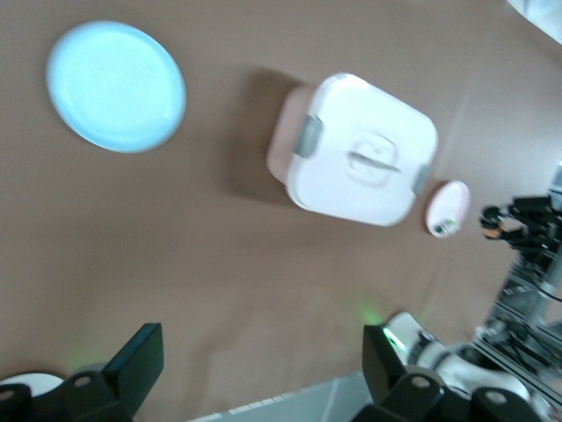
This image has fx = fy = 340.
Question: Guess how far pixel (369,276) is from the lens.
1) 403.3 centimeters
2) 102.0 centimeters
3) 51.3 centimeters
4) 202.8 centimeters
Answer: 2) 102.0 centimeters

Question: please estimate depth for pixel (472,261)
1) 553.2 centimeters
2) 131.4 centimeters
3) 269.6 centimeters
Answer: 2) 131.4 centimeters

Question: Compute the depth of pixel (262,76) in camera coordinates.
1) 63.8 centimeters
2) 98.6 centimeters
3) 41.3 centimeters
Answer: 1) 63.8 centimeters

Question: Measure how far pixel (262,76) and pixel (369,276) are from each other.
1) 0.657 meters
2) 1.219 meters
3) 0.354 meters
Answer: 1) 0.657 meters

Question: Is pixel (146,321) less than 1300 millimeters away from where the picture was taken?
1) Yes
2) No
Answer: 1) Yes

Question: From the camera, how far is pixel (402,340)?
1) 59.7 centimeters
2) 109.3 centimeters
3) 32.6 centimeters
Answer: 2) 109.3 centimeters

